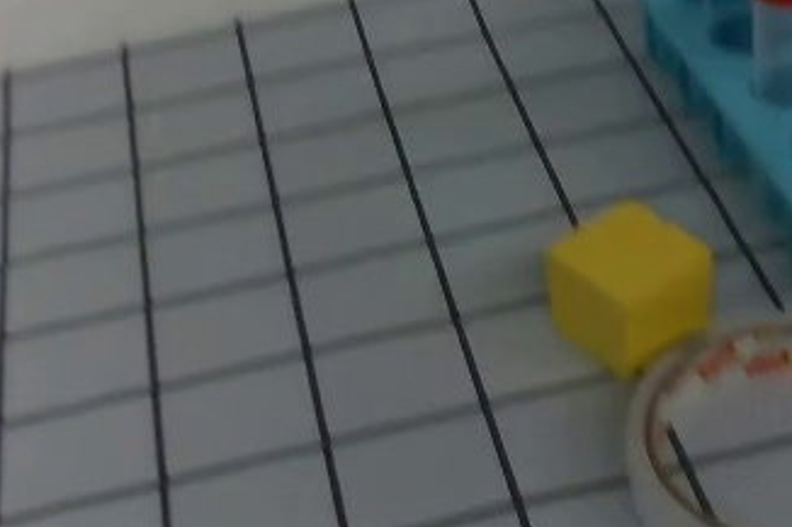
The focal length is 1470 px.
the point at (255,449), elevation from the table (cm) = 0.0
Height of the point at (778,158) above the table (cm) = 5.1
